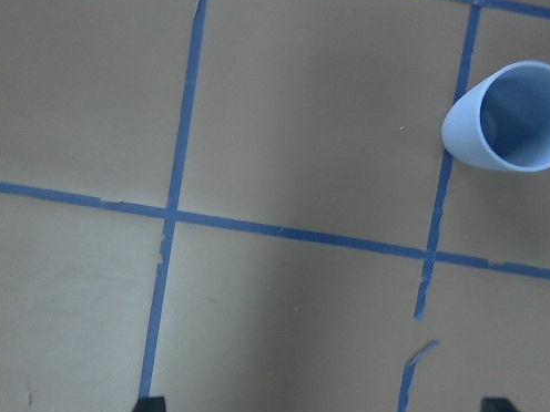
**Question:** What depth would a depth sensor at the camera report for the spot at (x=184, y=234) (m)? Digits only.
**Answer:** 0.470

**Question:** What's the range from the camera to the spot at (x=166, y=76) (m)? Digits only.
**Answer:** 0.462

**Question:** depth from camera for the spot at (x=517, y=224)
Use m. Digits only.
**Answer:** 0.472

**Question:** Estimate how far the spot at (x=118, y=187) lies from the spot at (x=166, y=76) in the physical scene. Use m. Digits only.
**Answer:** 0.109

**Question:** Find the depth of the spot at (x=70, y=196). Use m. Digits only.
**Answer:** 0.468

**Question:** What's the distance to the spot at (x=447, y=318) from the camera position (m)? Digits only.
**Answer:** 0.477

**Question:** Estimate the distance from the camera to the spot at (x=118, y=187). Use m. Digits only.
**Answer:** 0.467

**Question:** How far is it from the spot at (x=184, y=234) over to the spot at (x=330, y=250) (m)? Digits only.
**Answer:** 0.135

